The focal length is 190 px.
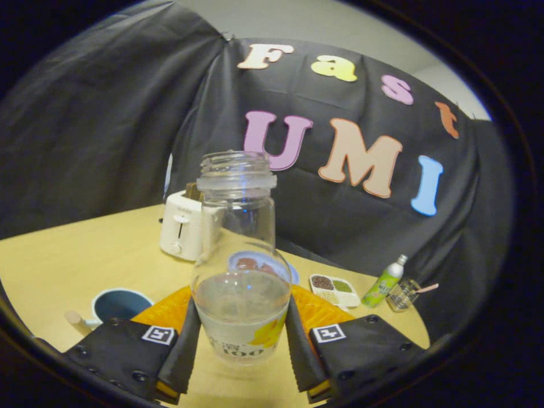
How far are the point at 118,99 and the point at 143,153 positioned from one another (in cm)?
39.9

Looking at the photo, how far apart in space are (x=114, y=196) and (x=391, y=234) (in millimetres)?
1343

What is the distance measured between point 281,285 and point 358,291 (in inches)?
21.91

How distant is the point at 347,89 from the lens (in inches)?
26.93

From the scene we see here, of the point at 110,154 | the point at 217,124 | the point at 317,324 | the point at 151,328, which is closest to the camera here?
the point at 151,328

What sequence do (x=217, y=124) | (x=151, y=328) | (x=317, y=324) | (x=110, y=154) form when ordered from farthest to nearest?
(x=217, y=124) > (x=110, y=154) > (x=317, y=324) > (x=151, y=328)

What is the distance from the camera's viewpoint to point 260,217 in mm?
92

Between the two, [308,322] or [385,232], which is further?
[385,232]

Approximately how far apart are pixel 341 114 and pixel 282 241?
73.3 cm

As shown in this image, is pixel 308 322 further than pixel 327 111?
No

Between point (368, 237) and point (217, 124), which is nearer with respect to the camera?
point (368, 237)

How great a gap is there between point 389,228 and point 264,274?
800mm

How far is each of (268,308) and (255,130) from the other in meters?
0.897

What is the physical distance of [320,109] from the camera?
735 mm

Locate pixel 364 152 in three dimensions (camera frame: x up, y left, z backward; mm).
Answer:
(255, -405, -702)

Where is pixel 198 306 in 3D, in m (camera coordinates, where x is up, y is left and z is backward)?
(-0.071, 0.042, -0.088)

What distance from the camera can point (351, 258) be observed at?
75.4 cm

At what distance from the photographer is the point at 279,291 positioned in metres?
0.094

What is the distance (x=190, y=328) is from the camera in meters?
0.070

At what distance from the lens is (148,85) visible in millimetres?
615

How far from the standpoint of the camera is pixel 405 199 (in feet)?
2.180

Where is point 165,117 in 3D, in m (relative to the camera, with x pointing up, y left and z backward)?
(0.574, 0.576, -0.812)

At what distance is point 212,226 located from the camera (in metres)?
0.090
